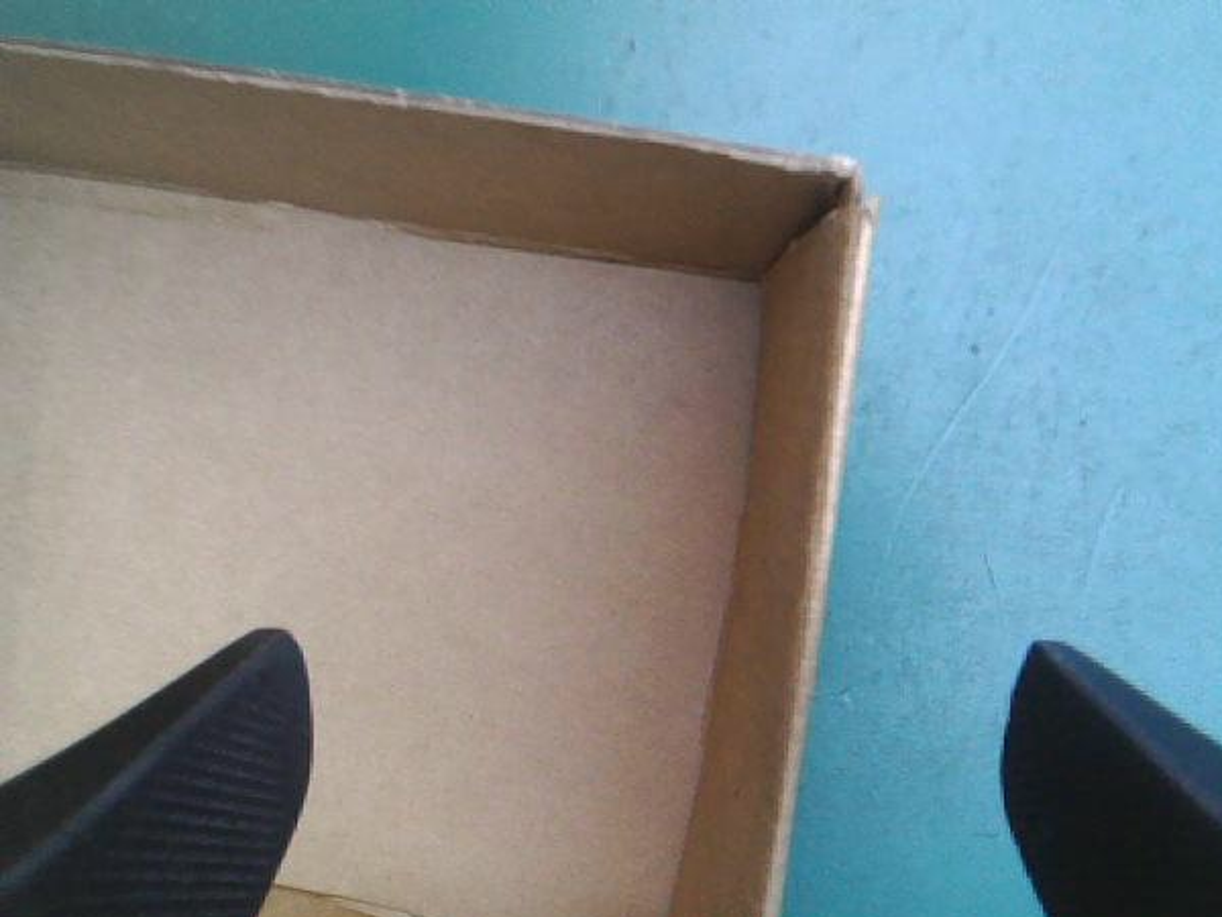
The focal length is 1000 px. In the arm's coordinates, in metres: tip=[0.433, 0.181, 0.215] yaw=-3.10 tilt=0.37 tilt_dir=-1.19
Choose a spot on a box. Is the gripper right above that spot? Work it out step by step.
Box: at (459, 392)
Going straight down, the gripper lands at: (719, 560)
Offset right in the picture ≈ -0.067 m
Offset up in the picture ≈ 0.042 m
Picture right, in the arm's axes = (cos(yaw), sin(yaw)) = (cos(-3.10), sin(-3.10)) = (-0.999, -0.042)
Picture up, in the arm's axes = (-sin(yaw), cos(yaw)) = (0.042, -0.999)
Move = offset right × picture right + offset up × picture up = -0.067 × (-0.999, -0.042) + 0.042 × (0.042, -0.999) = (0.069, -0.039) m
New position = tip + move = (0.433, 0.181) + (0.069, -0.039) = (0.502, 0.142) m
Length of the move = √(0.069² + (-0.039)²) = 0.079 m
Lined up (within 0.02 m)? 0.079 ≥ 0.02, so no
